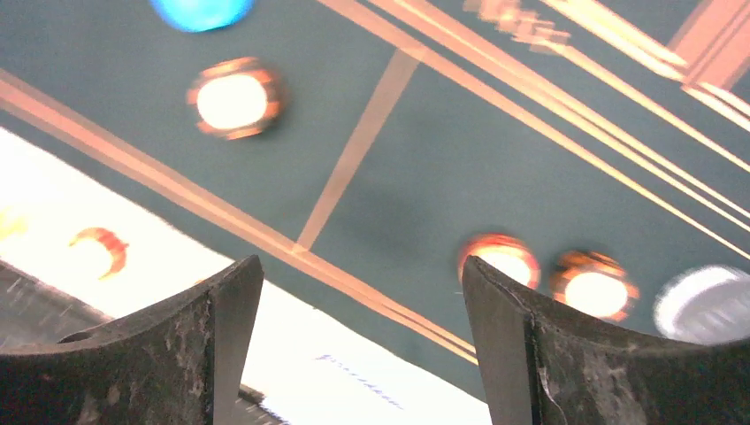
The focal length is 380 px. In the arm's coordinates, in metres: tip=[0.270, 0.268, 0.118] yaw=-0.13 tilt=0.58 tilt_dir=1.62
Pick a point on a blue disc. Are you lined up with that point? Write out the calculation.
Blue disc: pixel (204, 19)
Going straight down, the gripper lands at: (389, 195)
Offset right in the picture ≈ -0.108 m
Offset up in the picture ≈ 0.107 m
Picture right, in the arm's axes = (cos(yaw), sin(yaw)) = (cos(-0.13), sin(-0.13)) = (0.992, -0.130)
Picture up, in the arm's axes = (-sin(yaw), cos(yaw)) = (0.130, 0.992)
Move = offset right × picture right + offset up × picture up = -0.108 × (0.992, -0.130) + 0.107 × (0.130, 0.992) = (-0.093, 0.120) m
Target = tip + move = (0.270, 0.268) + (-0.093, 0.120) = (0.177, 0.388) m
Length of the move = √((-0.093)² + 0.120²) = 0.152 m
Lined up (within 0.02 m)? 0.152 ≥ 0.02, so no
